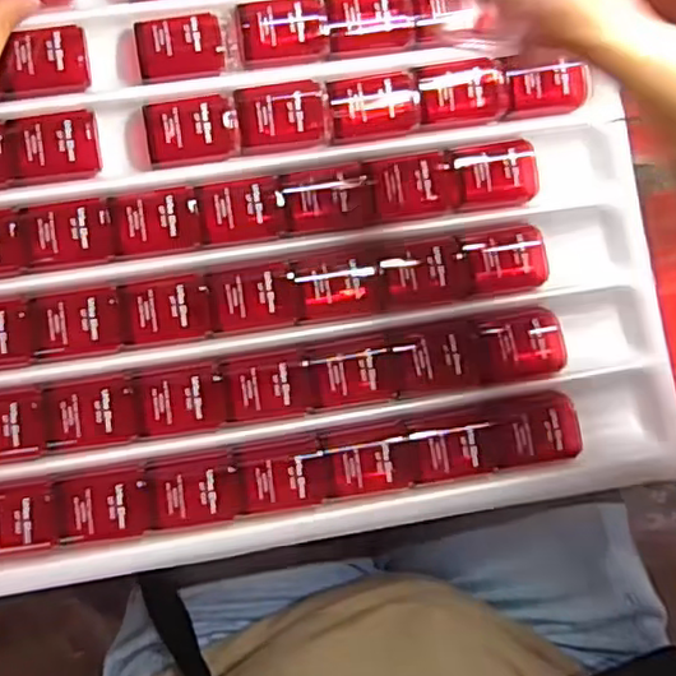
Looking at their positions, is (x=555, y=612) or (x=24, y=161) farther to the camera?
(x=555, y=612)

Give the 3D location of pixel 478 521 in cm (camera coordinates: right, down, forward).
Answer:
(8.4, 11.0, 49.6)

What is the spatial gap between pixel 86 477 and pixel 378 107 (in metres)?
0.216

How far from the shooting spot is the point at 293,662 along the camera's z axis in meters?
0.406

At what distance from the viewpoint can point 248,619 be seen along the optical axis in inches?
18.33

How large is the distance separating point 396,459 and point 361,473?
17 mm

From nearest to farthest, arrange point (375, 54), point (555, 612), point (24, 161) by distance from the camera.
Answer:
point (24, 161) → point (375, 54) → point (555, 612)

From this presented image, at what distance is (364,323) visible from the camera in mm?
351

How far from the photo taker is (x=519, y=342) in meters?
0.366

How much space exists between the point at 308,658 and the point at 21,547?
0.163 metres

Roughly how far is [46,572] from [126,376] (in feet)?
0.299

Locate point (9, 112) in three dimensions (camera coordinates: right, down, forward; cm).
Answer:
(-14.9, -10.2, 31.1)

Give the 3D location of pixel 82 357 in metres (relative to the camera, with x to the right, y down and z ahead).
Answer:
(-0.116, 0.008, 0.325)

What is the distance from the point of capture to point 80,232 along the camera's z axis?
1.053 feet

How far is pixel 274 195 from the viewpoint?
1.110 feet

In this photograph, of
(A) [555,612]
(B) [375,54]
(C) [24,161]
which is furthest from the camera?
(A) [555,612]

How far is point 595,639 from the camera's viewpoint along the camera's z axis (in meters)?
0.470

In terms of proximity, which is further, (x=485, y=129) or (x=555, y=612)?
(x=555, y=612)

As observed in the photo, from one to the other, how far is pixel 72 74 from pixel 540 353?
0.255m

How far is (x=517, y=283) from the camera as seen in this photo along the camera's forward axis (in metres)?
0.366

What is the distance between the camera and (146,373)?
33.2cm

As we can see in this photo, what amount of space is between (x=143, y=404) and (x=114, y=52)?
17.0 cm
